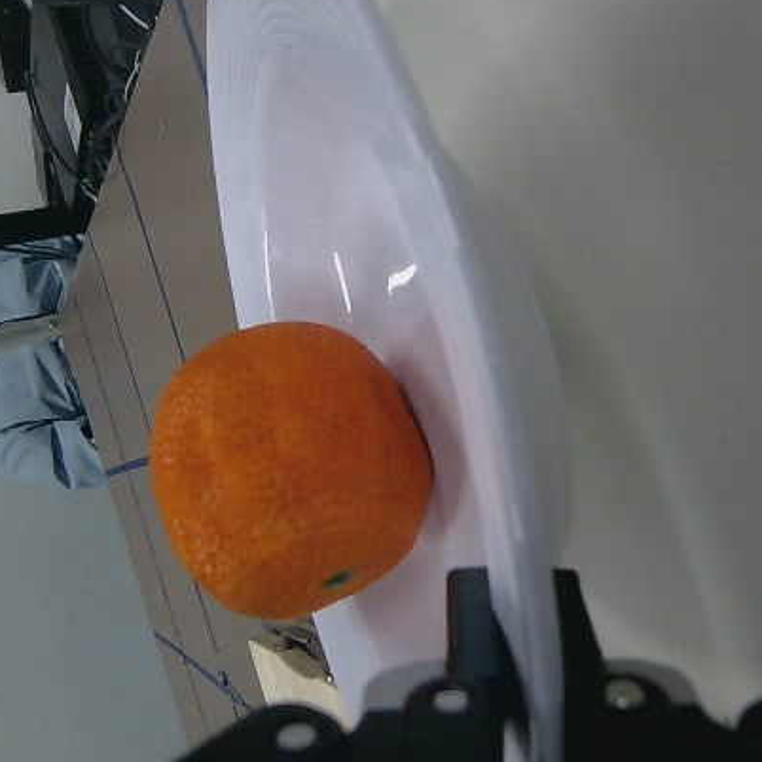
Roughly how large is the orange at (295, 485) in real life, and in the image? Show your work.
Physical span ≈ 5.9 cm
Edge pixels: (228, 334), (344, 595)
Apparent span = sqrt((344 - 228)^2 + (595 - 334)^2) = 286 px
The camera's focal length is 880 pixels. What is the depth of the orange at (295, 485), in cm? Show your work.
Distance = focal length * physical span / apparent span = 880 * 5.9 / 286 = 18.2 cm
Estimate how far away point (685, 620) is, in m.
0.222
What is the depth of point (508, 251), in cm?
24.3
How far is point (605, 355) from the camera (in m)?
0.224
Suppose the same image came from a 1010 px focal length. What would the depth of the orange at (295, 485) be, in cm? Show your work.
Distance = focal length * physical span / apparent span = 1010 * 5.9 / 286 = 20.8 cm
